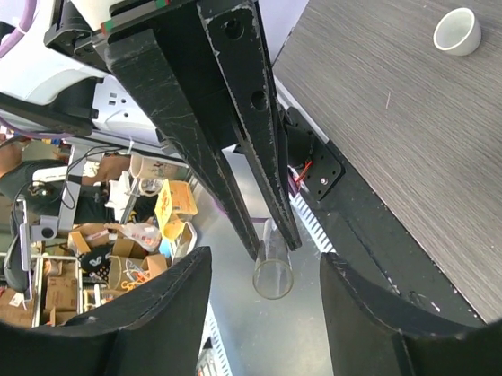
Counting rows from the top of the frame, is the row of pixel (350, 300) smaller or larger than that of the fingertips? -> larger
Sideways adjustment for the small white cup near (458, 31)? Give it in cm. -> 21.6 cm right
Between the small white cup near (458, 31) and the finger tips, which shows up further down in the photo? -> the finger tips
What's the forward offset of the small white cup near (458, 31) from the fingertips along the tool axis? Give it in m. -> approximately 0.335 m
